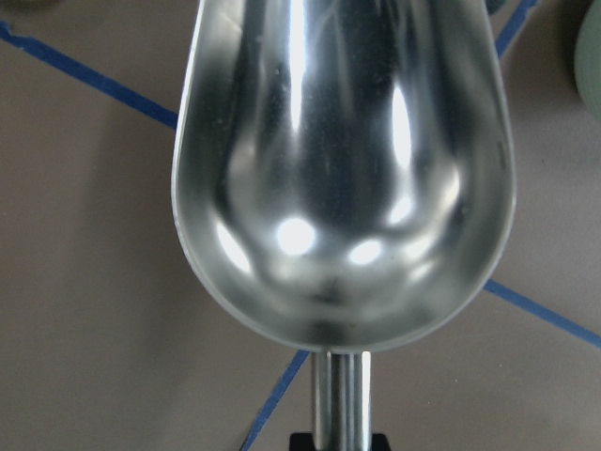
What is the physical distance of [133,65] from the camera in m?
0.27

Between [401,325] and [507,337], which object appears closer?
[401,325]

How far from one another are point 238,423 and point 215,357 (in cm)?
6.6

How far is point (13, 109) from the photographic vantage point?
26.4cm

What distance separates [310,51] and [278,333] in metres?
0.10

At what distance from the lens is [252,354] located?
1.114ft

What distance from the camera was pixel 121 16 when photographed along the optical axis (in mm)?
256

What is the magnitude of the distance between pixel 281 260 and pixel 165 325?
0.665ft

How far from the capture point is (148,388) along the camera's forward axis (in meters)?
0.34

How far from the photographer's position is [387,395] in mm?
370

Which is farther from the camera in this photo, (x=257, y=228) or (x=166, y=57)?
(x=166, y=57)

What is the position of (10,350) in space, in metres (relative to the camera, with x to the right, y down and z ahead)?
(-0.210, 0.092, 0.312)

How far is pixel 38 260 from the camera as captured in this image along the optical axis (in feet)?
0.97

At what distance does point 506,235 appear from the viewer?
0.17 m

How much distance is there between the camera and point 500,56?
0.29 metres

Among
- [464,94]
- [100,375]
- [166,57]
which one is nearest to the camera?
[464,94]

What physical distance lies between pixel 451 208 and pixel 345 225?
0.04m

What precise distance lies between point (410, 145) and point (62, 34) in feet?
0.73

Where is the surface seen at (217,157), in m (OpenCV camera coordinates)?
(-0.031, -0.024, 0.157)

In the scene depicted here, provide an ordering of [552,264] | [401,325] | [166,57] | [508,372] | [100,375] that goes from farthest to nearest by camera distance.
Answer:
[508,372], [552,264], [100,375], [166,57], [401,325]

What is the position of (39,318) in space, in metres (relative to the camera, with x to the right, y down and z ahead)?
(-0.186, 0.067, 0.307)

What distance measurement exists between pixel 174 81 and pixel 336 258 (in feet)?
0.59

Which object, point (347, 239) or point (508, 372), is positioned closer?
point (347, 239)
